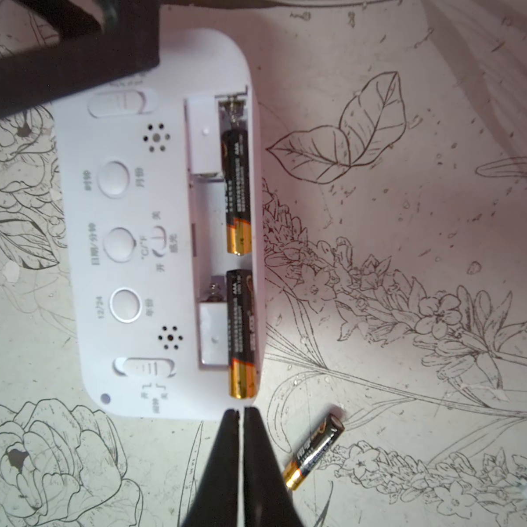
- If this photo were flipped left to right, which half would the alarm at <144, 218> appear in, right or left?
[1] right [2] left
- [1] right
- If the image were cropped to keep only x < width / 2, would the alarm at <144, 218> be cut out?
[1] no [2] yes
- [1] no
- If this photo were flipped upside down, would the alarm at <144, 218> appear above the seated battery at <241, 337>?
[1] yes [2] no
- [2] no
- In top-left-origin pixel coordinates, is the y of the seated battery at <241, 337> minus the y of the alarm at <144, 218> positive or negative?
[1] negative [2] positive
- [2] positive
